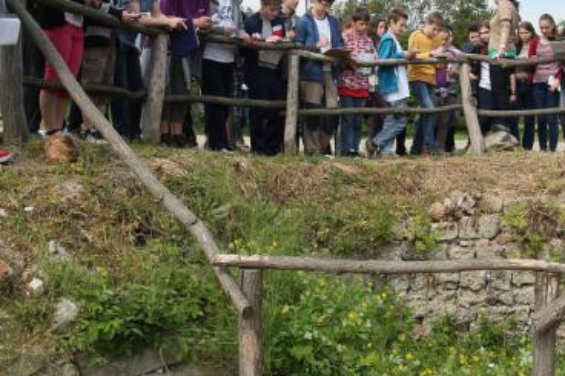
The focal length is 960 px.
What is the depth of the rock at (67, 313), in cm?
529.3
